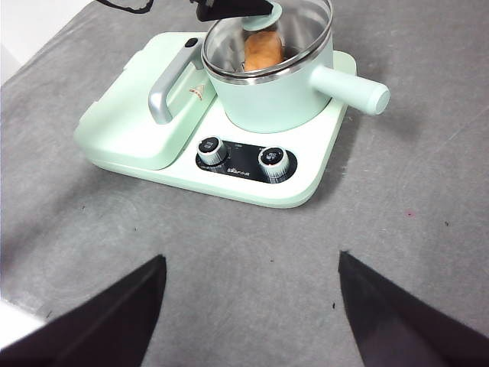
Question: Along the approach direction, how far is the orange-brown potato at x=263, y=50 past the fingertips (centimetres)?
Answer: about 32.5 cm

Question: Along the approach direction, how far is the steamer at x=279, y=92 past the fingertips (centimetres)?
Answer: about 28.7 cm

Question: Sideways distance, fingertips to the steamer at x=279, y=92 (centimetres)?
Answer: right 3.1 cm

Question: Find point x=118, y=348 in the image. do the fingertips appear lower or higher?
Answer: higher

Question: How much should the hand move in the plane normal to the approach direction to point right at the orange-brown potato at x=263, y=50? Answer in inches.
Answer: right 0.6 in, up 2.8 in

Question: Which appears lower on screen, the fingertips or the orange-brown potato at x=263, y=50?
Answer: the fingertips

